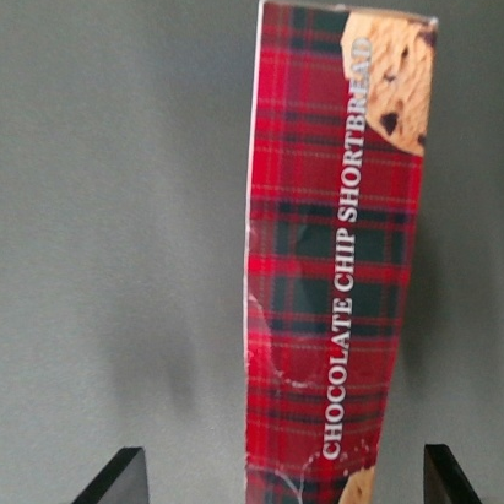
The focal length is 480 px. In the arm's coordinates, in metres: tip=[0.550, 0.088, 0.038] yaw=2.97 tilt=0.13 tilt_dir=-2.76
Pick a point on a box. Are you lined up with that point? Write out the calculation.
Box: pixel (331, 302)
Spot straight below the gripper: (281, 446)
Offset right in the picture ≈ 0.010 m
Offset up in the picture ≈ 0.055 m
Picture right, in the arm's axes = (cos(yaw), sin(yaw)) = (cos(2.97), sin(2.97)) = (-0.985, 0.171)
Picture up, in the arm's axes = (-sin(yaw), cos(yaw)) = (-0.171, -0.985)
Move = offset right × picture right + offset up × picture up = 0.010 × (-0.985, 0.171) + 0.055 × (-0.171, -0.985) = (-0.019, -0.052) m
Target = tip + move = (0.550, 0.088) + (-0.019, -0.052) = (0.531, 0.036) m
Distance to move = √((-0.019)² + (-0.052)²) = 0.055 m
Lined up (within 0.02 m)? 0.055 ≥ 0.02, so no
